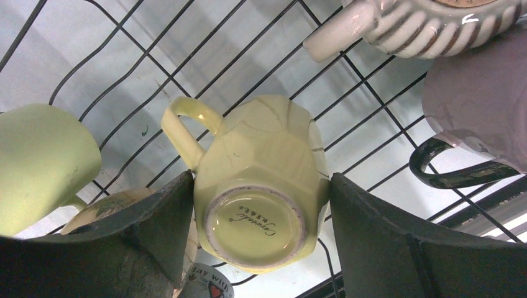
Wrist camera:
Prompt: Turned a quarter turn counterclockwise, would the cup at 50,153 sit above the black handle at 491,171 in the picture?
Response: no

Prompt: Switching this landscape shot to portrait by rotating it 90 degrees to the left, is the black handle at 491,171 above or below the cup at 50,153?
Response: above

